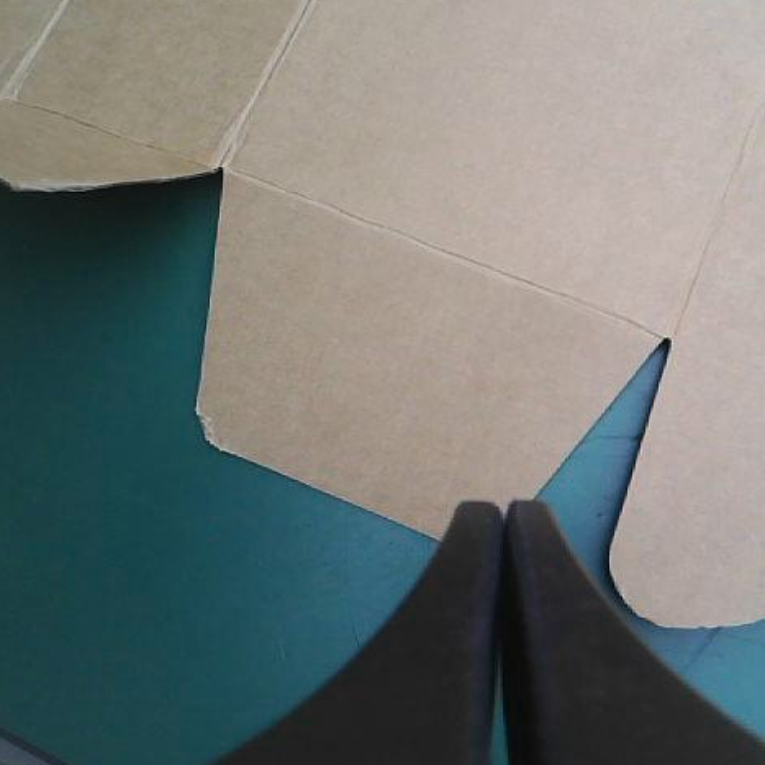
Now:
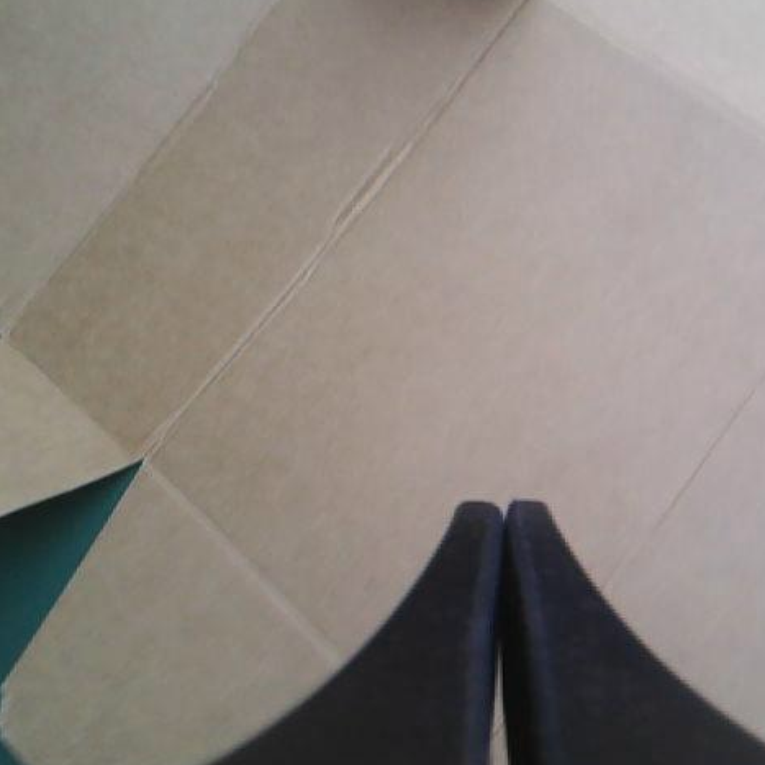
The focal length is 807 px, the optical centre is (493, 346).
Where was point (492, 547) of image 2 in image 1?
on the gripper
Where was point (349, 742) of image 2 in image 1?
on the gripper
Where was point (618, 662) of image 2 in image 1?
on the gripper
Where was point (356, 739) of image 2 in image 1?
on the gripper
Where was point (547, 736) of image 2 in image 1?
on the gripper
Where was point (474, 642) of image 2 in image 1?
on the gripper
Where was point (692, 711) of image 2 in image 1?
on the gripper
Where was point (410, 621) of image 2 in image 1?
on the gripper
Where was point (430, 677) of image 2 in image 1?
on the gripper
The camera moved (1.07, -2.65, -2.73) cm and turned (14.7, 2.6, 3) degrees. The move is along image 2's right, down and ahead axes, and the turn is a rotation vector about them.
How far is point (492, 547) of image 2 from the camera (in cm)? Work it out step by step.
Same point in image 1: it moves with the camera, so can't triangulate
Depth: about 10.1 cm
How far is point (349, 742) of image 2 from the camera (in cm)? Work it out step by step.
Same point in image 1: it moves with the camera, so can't triangulate
Depth: about 6.3 cm
